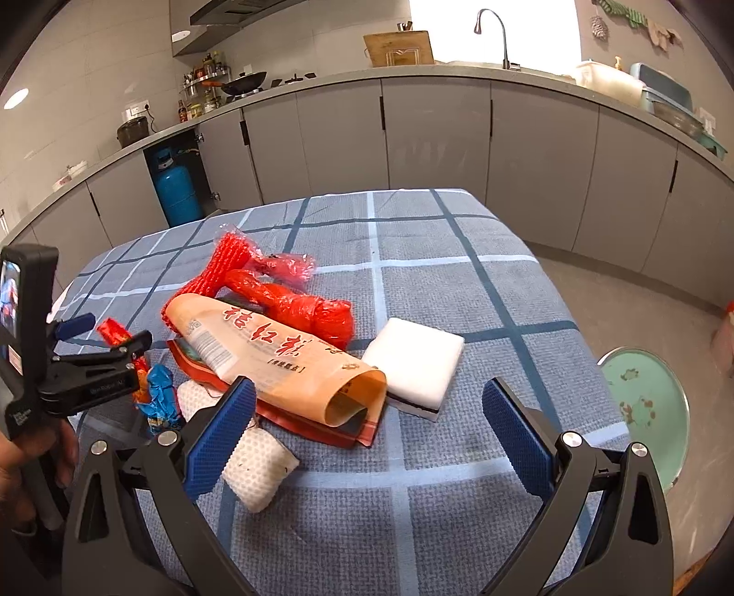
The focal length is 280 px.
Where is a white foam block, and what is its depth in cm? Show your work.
Location: (412, 361)
Opposite edges: (365, 349), (450, 381)
Size in the image = √((450 - 365)² + (381 - 349)²) = 91 px
Real size ≈ 5.7 cm
Depth = focal length · real size / size in the image = 280 · 5.7 / 91 = 17.5 cm
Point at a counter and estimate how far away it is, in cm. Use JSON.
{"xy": [436, 71], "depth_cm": 75.8}
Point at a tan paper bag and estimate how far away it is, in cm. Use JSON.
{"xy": [280, 357], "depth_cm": 15.2}
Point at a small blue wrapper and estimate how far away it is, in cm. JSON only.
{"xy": [160, 399], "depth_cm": 15.1}
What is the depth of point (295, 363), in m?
0.141
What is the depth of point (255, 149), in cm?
132.0
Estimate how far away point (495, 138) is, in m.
0.853
